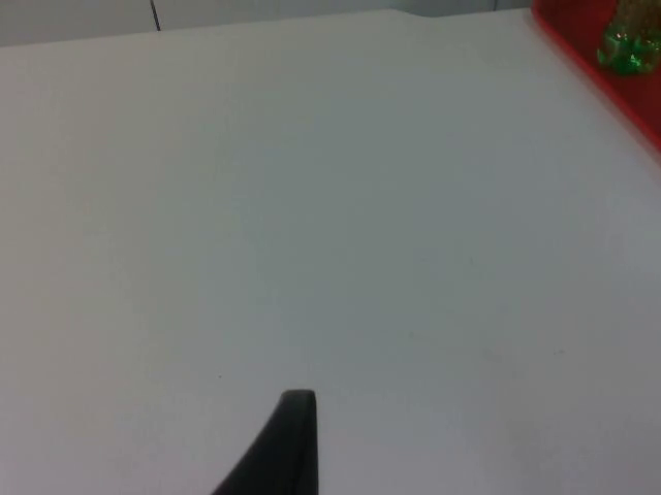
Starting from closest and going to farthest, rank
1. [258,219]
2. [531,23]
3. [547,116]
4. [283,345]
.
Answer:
[283,345], [258,219], [547,116], [531,23]

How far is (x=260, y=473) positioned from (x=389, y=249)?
43.3 cm

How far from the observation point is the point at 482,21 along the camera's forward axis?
2.392ft

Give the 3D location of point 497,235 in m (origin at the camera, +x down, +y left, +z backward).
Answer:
(-0.019, -0.133, -0.520)

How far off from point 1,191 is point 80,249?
4.37 inches

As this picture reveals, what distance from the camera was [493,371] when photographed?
440 mm

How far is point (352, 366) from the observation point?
445mm

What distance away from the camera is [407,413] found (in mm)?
422

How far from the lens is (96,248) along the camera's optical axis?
20.52 inches

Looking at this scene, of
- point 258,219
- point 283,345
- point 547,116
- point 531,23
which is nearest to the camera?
point 283,345

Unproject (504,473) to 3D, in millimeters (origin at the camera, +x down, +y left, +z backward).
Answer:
(133, -105, -394)

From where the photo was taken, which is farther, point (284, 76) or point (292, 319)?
point (284, 76)

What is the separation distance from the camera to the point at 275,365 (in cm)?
44.7

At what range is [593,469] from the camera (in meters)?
0.395

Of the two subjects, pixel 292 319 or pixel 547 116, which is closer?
pixel 292 319

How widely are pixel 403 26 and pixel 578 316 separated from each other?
0.414 m

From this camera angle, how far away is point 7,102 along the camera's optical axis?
0.650 metres

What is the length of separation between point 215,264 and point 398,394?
0.181 metres

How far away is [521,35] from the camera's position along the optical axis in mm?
708

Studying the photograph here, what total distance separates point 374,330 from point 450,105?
27.9 centimetres

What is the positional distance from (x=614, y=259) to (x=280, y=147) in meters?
0.306

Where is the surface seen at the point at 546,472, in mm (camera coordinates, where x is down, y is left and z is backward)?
(132, -131, -395)

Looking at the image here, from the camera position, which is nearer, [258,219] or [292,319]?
[292,319]
